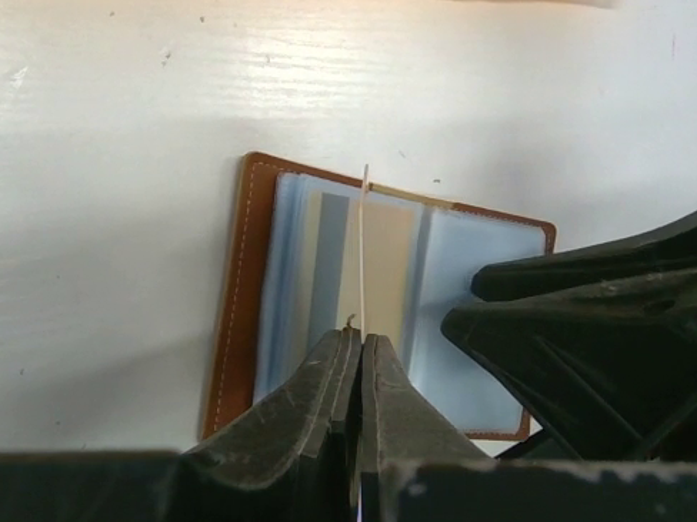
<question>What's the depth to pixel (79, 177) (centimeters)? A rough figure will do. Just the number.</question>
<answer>18</answer>
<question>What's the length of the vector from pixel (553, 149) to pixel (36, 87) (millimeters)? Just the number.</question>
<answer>246</answer>
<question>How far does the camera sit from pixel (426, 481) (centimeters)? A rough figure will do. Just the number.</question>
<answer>3</answer>
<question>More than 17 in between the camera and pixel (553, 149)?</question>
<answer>No.</answer>
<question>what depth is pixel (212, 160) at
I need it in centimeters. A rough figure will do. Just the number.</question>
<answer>21</answer>
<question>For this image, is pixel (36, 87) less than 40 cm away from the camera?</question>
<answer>Yes.</answer>
